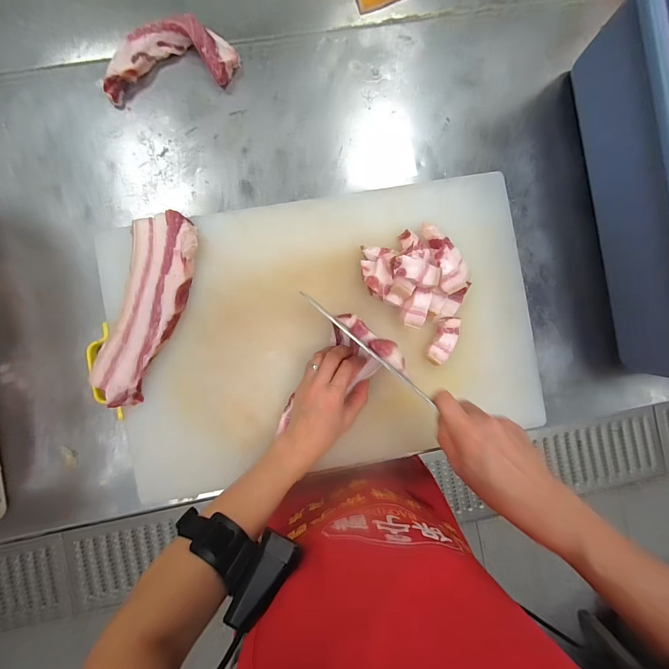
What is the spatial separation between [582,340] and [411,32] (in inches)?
19.92

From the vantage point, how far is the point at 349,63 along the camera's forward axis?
45.5 cm

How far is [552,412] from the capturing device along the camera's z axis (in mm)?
461

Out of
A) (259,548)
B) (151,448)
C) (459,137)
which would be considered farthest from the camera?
(459,137)

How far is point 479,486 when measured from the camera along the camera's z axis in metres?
0.28

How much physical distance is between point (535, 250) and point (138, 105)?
0.59 meters

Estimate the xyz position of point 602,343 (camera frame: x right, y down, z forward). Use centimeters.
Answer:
(38.7, 1.3, 46.8)

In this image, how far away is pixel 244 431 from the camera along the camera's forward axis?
1.397 feet

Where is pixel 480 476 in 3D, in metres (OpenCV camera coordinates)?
(0.125, 0.122, 0.278)

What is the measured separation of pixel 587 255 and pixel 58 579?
6.548 ft

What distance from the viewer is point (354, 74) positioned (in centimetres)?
45.5

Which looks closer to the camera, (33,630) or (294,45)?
(294,45)

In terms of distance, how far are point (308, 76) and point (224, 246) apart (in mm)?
271

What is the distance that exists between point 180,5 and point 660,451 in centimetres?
207.6

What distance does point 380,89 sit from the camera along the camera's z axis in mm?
457

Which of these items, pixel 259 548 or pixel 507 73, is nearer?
pixel 259 548

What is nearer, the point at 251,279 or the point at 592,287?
the point at 251,279

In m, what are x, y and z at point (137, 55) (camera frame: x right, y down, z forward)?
(-0.255, -0.361, 0.419)

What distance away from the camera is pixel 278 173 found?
448 mm

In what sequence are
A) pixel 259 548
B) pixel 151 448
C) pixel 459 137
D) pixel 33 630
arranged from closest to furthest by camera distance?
pixel 259 548, pixel 151 448, pixel 459 137, pixel 33 630

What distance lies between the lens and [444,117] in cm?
46.2

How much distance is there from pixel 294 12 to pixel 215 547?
0.66m

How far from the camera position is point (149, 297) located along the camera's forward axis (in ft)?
1.29
